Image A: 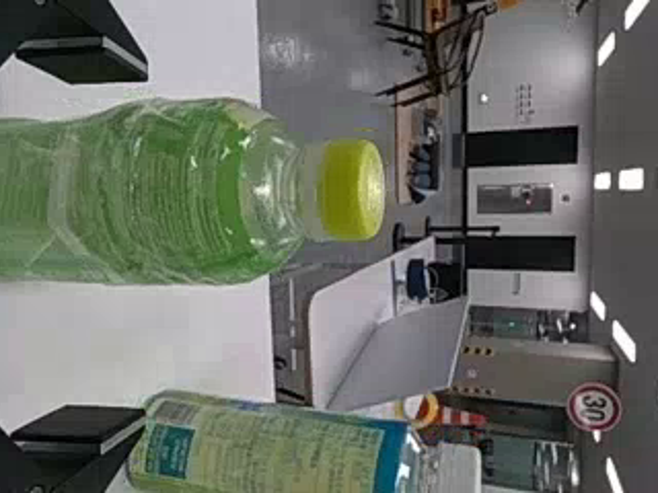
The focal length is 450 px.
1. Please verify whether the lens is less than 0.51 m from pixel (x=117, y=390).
Yep.
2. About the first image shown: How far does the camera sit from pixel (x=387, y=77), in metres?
~4.06 m.
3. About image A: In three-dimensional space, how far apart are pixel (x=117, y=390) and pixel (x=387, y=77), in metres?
~4.21 m.
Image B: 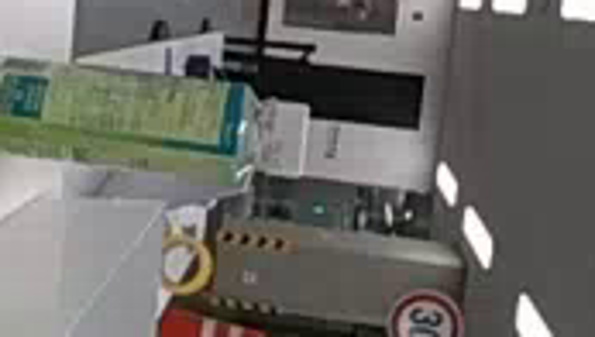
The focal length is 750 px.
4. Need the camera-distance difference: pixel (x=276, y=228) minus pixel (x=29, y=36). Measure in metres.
~8.23 m.
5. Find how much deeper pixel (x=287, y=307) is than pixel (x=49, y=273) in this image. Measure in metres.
~8.15 m.
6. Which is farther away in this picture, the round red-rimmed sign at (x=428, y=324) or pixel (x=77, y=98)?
The round red-rimmed sign at (x=428, y=324).
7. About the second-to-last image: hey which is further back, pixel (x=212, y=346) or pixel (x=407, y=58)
Pixel (x=407, y=58).
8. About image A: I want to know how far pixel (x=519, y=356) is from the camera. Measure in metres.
~7.39 m.
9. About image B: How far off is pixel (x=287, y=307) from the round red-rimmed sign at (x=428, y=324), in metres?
~3.78 m.
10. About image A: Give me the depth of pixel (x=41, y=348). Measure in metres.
~0.20 m.
